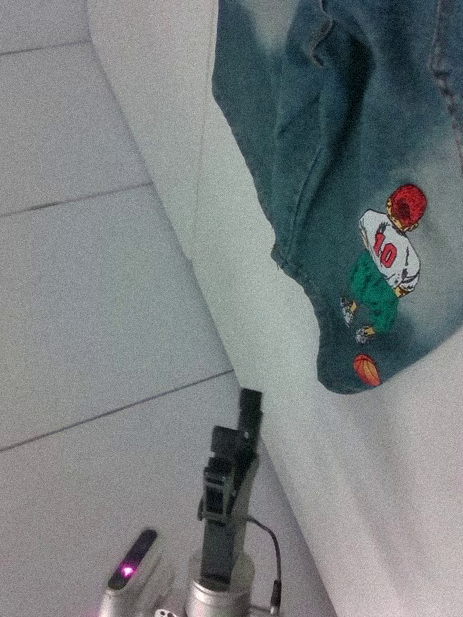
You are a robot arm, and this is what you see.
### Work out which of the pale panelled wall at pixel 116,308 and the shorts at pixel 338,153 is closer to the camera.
The shorts

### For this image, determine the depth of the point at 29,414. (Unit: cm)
87.1 cm

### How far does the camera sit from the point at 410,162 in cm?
33.5 cm

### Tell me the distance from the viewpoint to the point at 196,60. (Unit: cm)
66.8 cm

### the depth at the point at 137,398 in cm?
90.3 cm

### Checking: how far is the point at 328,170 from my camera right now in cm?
40.1 cm

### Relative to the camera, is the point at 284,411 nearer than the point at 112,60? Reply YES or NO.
YES

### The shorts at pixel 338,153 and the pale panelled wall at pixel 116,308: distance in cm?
64.0 cm

